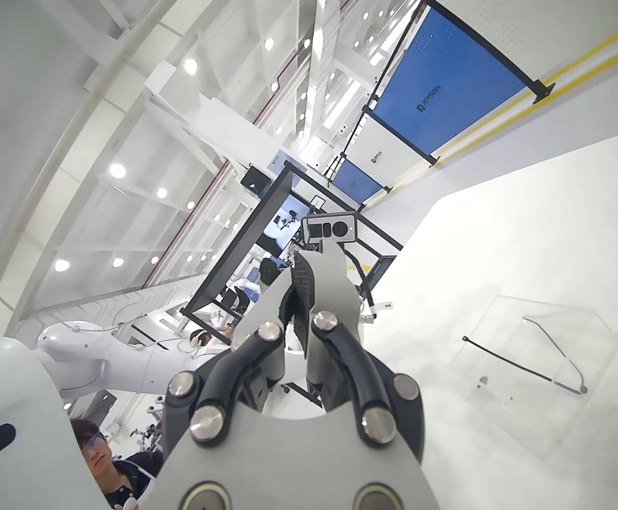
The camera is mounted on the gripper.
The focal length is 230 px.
Operator: Could you work out the distance between the surface at <330, 13> and the surface at <203, 267>, in m?
Robot: I'd say 5.16 m.
Operator: What's the extra depth of the surface at <132, 317> beyond the surface at <373, 126>, in m?
Robot: by 1.22 m
Operator: Order the surface at <203, 267> and the surface at <330, 13> by distance to the camera: which is closest?
Robot: The surface at <330, 13> is the nearer one.
Operator: Please tell me the depth of the surface at <533, 49> as seen from the camera. Answer in m.
Robot: Maybe 1.15 m.
Operator: Quick one: depth of the surface at <435, 295>, in m?
Robot: Close to 0.40 m.
Operator: Give me the direct distance from the surface at <373, 126> to the surface at <132, 317>. Answer in m.
Robot: Straight line: 4.62 m.
Operator: Measure how far the surface at <435, 295> and the surface at <469, 281> are from each other. Answer in m.
Robot: Roughly 0.07 m in a straight line.
